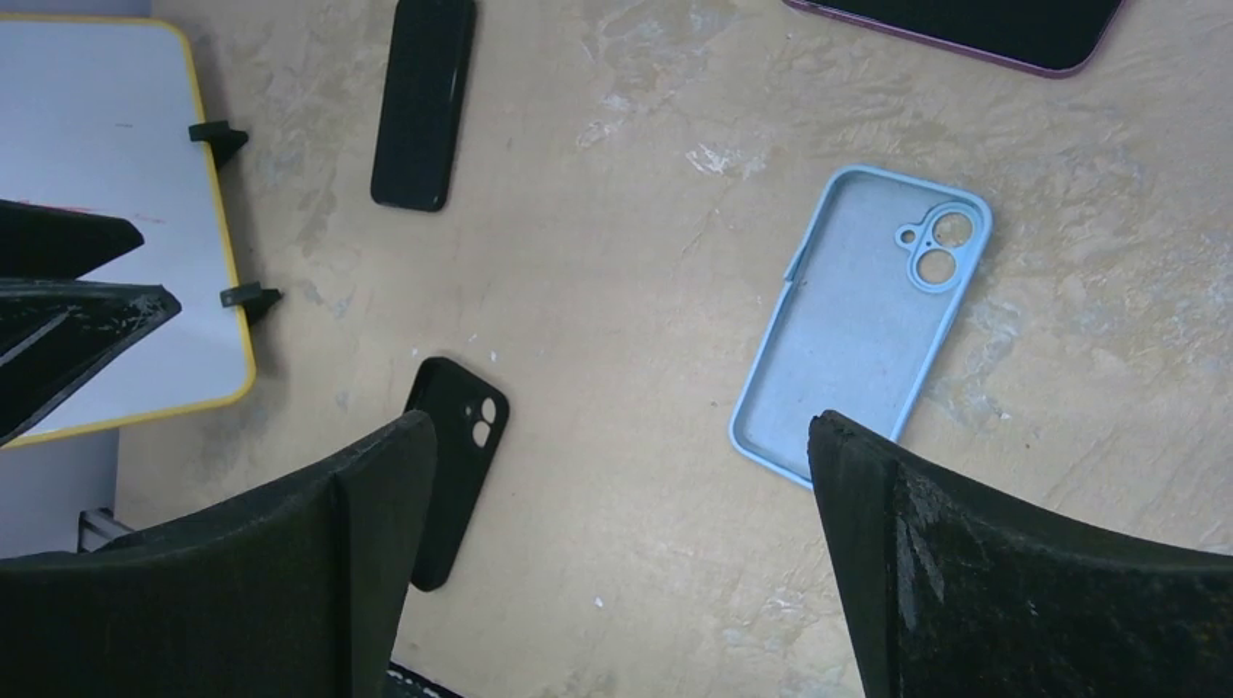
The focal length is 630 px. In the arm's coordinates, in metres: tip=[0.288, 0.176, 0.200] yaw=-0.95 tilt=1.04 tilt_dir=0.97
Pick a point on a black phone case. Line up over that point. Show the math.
Black phone case: pixel (451, 391)
Where the gripper would land: (814, 406)
Offset right in the picture ≈ -0.239 m
Offset up in the picture ≈ 0.006 m
Picture right, in the arm's axes = (cos(yaw), sin(yaw)) = (cos(-0.95), sin(-0.95)) = (0.582, -0.813)
Picture up, in the arm's axes = (-sin(yaw), cos(yaw)) = (0.813, 0.582)
Move = offset right × picture right + offset up × picture up = -0.239 × (0.582, -0.813) + 0.006 × (0.813, 0.582) = (-0.134, 0.198) m
Target = tip + move = (0.288, 0.176) + (-0.134, 0.198) = (0.154, 0.374) m
Distance to move = √((-0.134)² + 0.198²) = 0.239 m
Lined up before the move (within 0.02 m)? 0.239 ≥ 0.02, so no
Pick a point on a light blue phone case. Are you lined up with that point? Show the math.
Light blue phone case: pixel (862, 319)
Where the gripper would land: (814, 406)
Offset right in the picture ≈ 0.024 m
Offset up in the picture ≈ 0.042 m
Picture right, in the arm's axes = (cos(yaw), sin(yaw)) = (cos(-0.95), sin(-0.95)) = (0.582, -0.813)
Picture up, in the arm's axes = (-sin(yaw), cos(yaw)) = (0.813, 0.582)
Move = offset right × picture right + offset up × picture up = 0.024 × (0.582, -0.813) + 0.042 × (0.813, 0.582) = (0.048, 0.005) m
Target = tip + move = (0.288, 0.176) + (0.048, 0.005) = (0.336, 0.181) m
Distance to move = √(0.048² + 0.005²) = 0.048 m
Lined up (within 0.02 m)? 0.048 ≥ 0.02, so no
